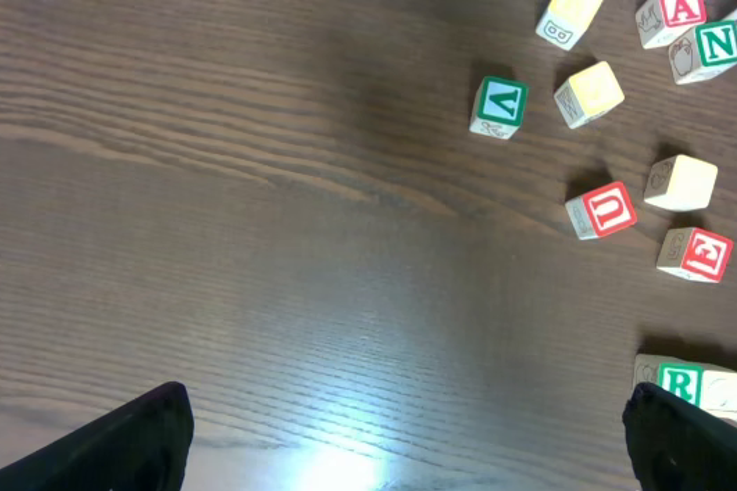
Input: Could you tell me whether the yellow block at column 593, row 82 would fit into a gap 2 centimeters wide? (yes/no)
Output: no
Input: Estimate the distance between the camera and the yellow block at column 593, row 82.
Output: about 30.0 centimeters
